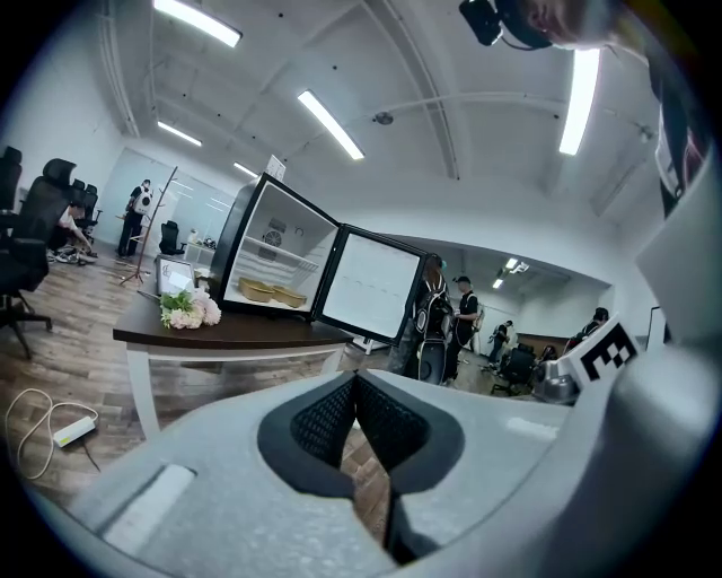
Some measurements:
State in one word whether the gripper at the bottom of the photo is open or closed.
Closed
What's the distance from my viewpoint to the fridge at [271, 260] in feet?
2.6
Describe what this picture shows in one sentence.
A fisheye view over a gripper shows a small open fridge on a dark-topped table beside pink and white flowers, in a large room with office chairs and several people.
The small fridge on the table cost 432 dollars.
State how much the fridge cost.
432 dollars
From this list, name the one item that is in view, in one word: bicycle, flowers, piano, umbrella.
Flowers
Compared with the point at [494, 201], is the point at [298, 271] farther from the camera?
no
